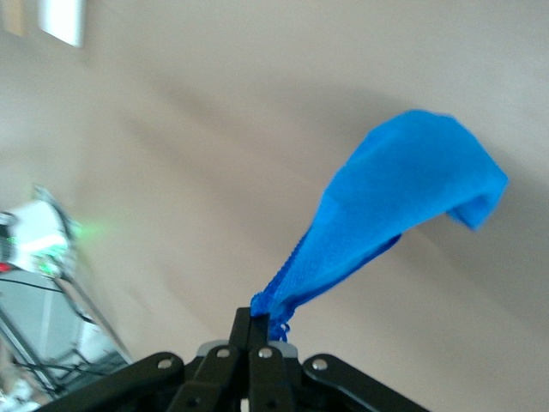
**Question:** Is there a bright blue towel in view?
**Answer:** Yes.

